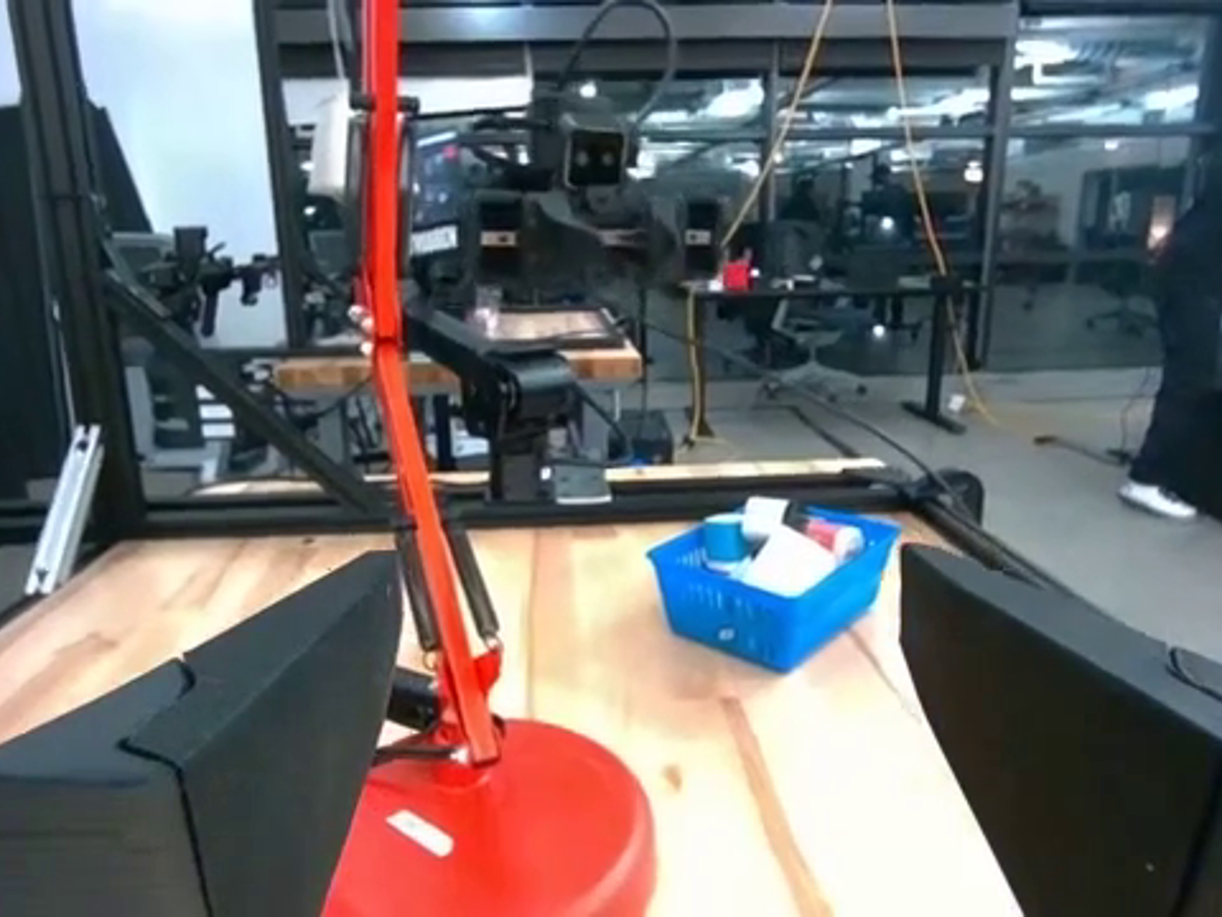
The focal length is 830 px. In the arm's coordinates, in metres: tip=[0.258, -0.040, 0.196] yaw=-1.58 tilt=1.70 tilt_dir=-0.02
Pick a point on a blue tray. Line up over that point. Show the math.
Blue tray: at (772, 584)
Spot straight below the gripper: below the picture
Offset right in the picture ≈ 0.095 m
Offset up in the picture ≈ 0.368 m
Picture right, in the arm's axes = (cos(yaw), sin(yaw)) = (cos(-1.58), sin(-1.58)) = (-0.009, -1.000)
Picture up, in the arm's axes = (-sin(yaw), cos(yaw)) = (1.000, -0.009)
Move = offset right × picture right + offset up × picture up = 0.095 × (-0.009, -1.000) + 0.368 × (1.000, -0.009) = (0.367, -0.098) m
Target = tip + move = (0.258, -0.040) + (0.367, -0.098) = (0.625, -0.138) m
Length of the move = √(0.367² + (-0.098)²) = 0.380 m
Lined up before the move (within 0.02 m)? 0.380 ≥ 0.02, so no
